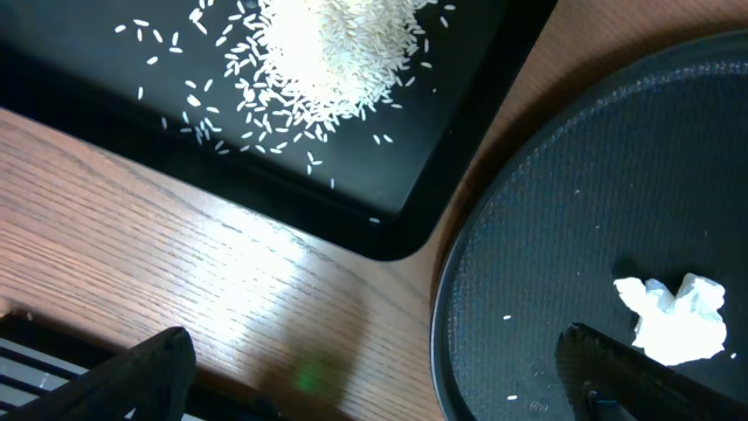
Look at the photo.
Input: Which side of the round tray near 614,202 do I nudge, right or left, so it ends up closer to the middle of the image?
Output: right
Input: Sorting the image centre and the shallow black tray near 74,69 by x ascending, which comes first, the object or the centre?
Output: the object
